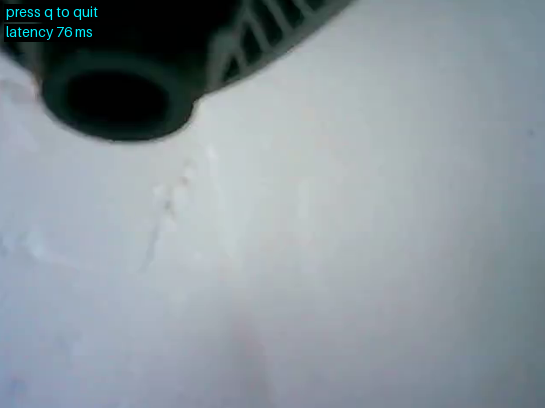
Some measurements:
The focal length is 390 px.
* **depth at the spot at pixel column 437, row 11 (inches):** 7.3
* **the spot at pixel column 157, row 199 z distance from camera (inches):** 8.7
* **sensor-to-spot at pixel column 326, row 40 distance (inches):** 7.5
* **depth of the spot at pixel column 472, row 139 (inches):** 8.0
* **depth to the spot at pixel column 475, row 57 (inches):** 7.5
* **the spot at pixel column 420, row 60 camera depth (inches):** 7.5
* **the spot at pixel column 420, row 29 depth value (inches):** 7.4
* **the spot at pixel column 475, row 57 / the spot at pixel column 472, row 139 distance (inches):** 1.6
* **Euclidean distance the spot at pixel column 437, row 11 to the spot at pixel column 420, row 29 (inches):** 0.4
